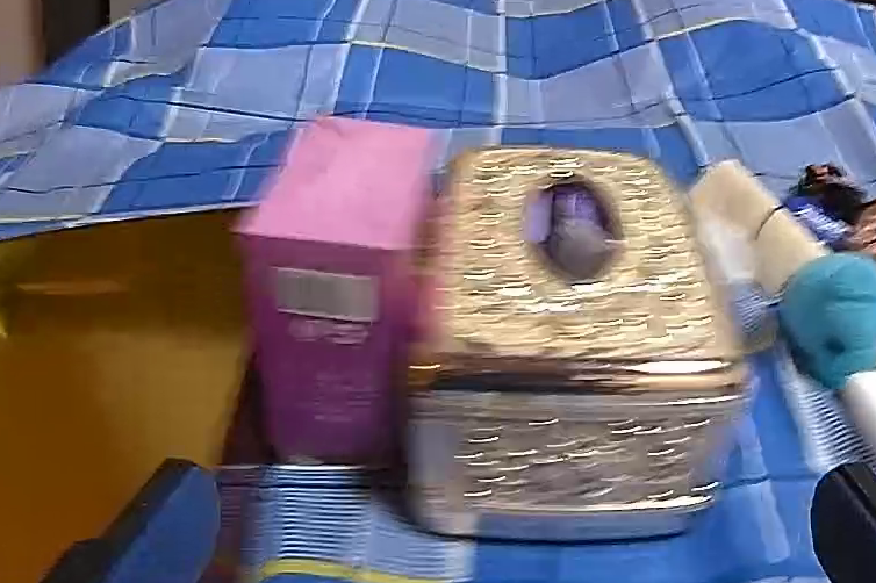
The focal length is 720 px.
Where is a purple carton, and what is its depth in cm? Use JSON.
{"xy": [335, 302], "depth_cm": 25.6}
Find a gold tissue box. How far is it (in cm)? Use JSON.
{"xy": [579, 360], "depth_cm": 23.4}
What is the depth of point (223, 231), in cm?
41.8
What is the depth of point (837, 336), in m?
0.339
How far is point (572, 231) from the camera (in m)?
0.289
